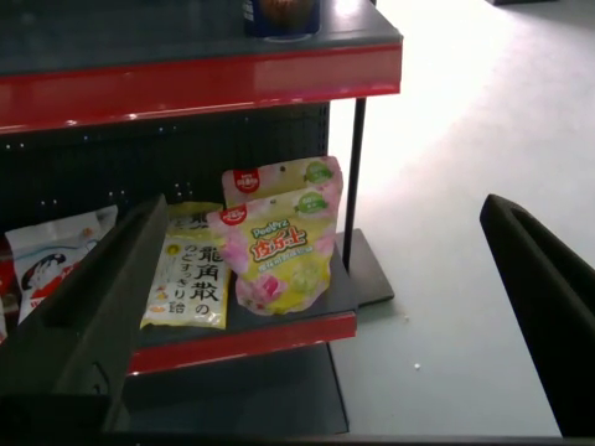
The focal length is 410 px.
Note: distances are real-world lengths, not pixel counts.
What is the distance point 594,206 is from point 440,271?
72.3cm

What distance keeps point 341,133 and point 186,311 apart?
1364mm

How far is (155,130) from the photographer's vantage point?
0.688 meters

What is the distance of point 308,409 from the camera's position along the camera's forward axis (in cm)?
90.9

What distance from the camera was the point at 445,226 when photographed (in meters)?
1.432

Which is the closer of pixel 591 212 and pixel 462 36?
pixel 591 212

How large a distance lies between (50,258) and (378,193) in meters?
1.137

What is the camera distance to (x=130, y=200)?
0.772 metres

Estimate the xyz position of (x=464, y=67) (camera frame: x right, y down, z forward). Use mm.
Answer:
(884, -823, 2168)

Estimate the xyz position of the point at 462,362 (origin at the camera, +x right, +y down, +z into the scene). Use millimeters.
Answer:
(447, 377, 1103)

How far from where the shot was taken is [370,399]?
1026mm

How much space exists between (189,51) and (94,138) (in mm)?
442

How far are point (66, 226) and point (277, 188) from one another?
38.6cm

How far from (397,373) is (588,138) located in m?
1.478

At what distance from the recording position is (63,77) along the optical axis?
0.302m

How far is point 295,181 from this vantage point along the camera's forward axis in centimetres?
57.7

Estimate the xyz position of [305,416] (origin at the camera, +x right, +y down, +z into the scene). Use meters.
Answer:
(0.019, 0.429, 0.900)

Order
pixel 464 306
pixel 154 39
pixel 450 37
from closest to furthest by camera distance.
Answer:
pixel 154 39
pixel 464 306
pixel 450 37

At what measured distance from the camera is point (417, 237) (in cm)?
139.6

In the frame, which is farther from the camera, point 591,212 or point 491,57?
point 491,57

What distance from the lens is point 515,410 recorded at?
1028 millimetres

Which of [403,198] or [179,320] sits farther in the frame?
[403,198]

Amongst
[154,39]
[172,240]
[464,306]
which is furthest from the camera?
[464,306]
